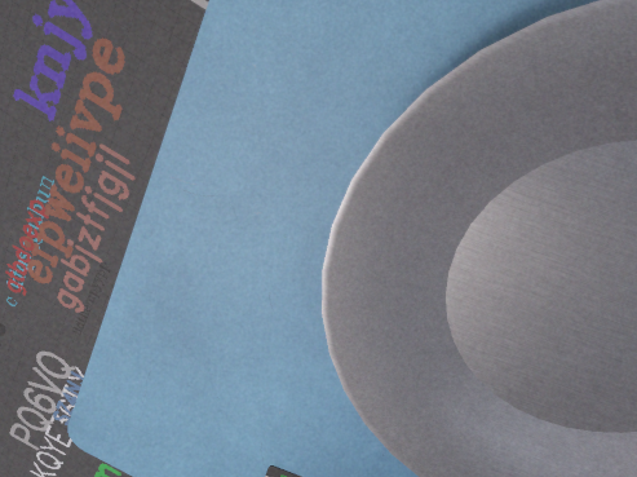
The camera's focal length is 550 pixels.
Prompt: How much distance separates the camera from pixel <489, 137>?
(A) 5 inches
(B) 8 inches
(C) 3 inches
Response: B

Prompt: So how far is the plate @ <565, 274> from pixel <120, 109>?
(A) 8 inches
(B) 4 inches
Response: A

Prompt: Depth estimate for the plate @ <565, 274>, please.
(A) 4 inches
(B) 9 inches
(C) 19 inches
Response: B

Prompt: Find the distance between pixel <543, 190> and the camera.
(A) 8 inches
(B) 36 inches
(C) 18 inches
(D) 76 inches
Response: A

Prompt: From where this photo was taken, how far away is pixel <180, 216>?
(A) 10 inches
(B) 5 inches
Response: A

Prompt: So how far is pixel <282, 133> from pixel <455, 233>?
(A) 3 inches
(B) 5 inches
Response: A

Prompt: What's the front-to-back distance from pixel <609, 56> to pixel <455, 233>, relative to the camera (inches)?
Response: 2 inches.

